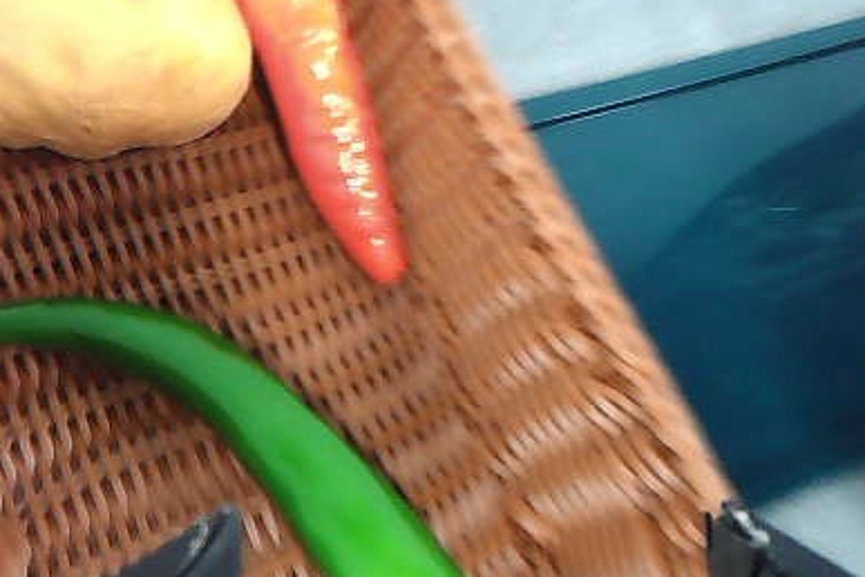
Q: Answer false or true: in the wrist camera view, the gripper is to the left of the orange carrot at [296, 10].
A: false
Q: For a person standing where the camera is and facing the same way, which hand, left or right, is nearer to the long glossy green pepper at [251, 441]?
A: left
